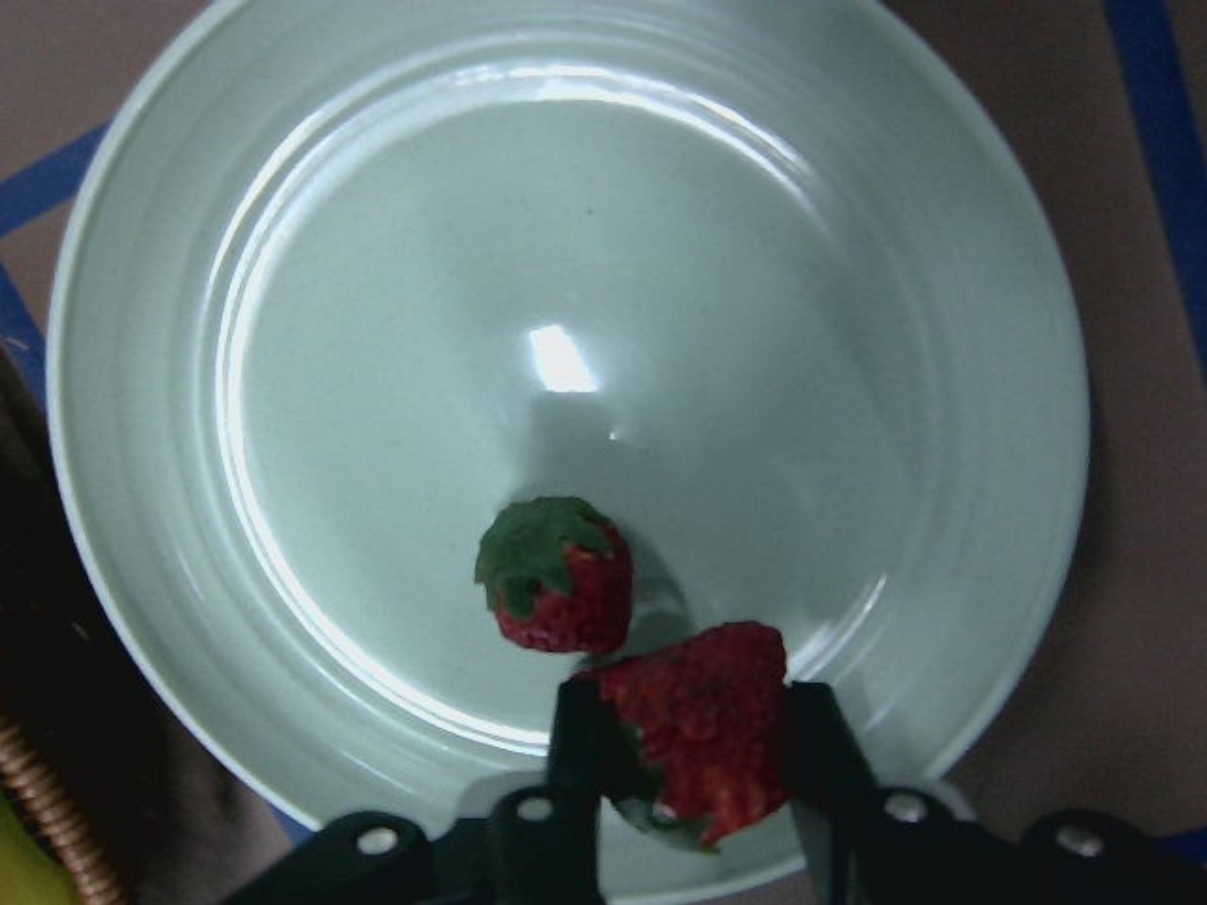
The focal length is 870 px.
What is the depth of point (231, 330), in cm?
18.7
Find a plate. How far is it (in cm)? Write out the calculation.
Position in the image: (702, 268)
Endpoints: (51, 417), (1085, 417)
Size in pixels = 1085 - 51 = 1034 px
Actual size ~ 19.6 cm
Depth = focal length * actual size / size in pixels = 870 * 19.6 / 1034 = 16.5 cm
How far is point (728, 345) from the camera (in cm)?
17.9
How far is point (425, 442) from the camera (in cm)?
19.1
